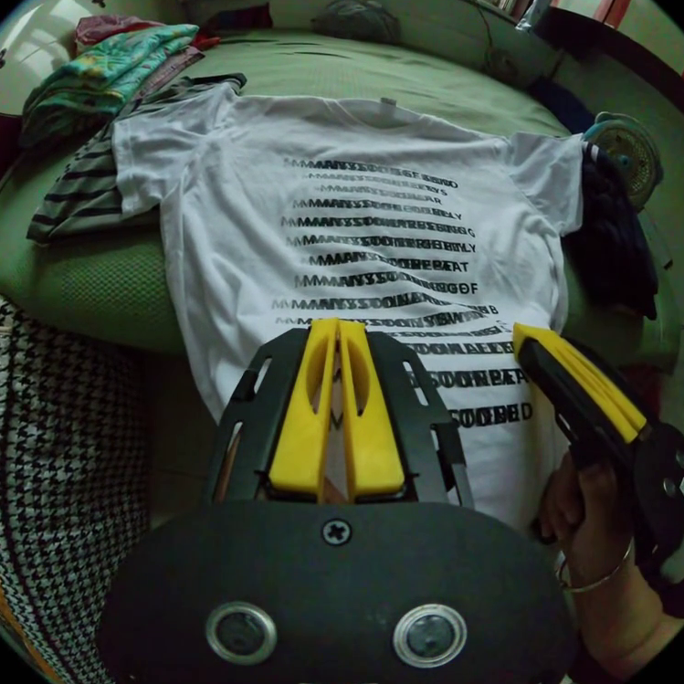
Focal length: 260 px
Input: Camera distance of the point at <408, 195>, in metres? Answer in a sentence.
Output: The point at <408, 195> lies at roughly 0.328 metres from the camera.
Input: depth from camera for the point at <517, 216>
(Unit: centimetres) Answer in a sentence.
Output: Seen from the camera, the point at <517, 216> lies at a depth of 34.5 centimetres.
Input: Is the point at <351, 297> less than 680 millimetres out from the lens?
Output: yes
